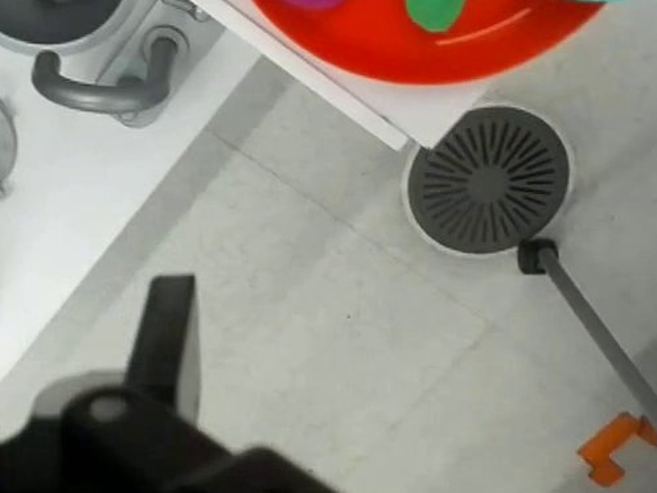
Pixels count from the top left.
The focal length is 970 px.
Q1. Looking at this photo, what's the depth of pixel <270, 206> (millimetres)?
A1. 1358 mm

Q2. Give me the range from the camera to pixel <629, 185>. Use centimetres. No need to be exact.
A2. 139 cm

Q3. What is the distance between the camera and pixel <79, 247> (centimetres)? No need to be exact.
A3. 87 cm

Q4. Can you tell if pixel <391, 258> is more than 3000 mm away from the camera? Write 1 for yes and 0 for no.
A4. 0

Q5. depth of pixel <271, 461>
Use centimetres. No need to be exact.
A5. 10 cm

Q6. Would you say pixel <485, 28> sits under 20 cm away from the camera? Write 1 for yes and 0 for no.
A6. 0

